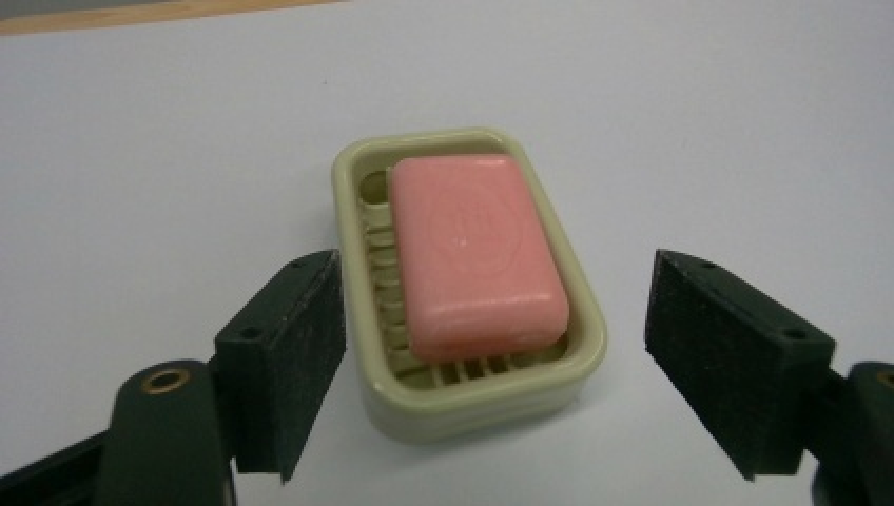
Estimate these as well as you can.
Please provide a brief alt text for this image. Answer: A pink bar of soap in a pale green dish between two dark gripper jaws.
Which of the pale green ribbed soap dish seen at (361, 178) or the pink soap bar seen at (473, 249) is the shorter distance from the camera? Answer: the pink soap bar
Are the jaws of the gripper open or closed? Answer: The jaws of the gripper are open.
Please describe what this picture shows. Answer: The picture shows a pink bar of soap resting in a pale green ribbed dish on a white surface, with a dark gripper jaw on either side.
